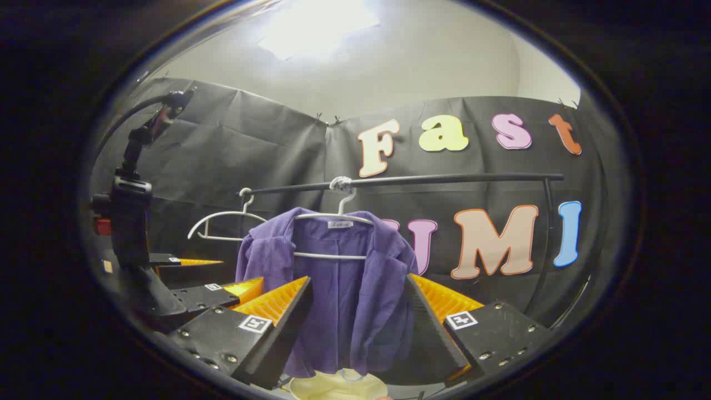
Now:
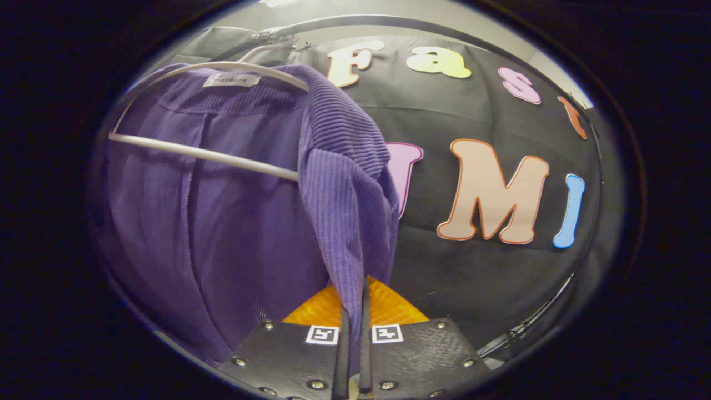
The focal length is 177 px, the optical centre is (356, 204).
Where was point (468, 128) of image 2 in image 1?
[468, 198]
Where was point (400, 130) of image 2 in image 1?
[420, 209]
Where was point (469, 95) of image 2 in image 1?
[467, 165]
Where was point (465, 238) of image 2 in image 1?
[473, 277]
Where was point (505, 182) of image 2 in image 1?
[498, 233]
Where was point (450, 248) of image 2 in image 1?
[464, 284]
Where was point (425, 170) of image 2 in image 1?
[440, 236]
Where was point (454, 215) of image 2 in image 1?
[461, 263]
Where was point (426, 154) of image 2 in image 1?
[439, 225]
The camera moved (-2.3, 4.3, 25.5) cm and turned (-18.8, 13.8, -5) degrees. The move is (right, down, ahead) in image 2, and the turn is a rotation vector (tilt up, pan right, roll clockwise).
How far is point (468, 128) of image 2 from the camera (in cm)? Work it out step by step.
Match in image 1: (468, 198)
Lens distortion: too large to triangulate
Depth by eye ≈ 37.5 cm
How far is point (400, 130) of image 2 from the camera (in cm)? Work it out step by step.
Match in image 1: (420, 209)
Lens distortion: too large to triangulate
Depth by eye ≈ 44.8 cm
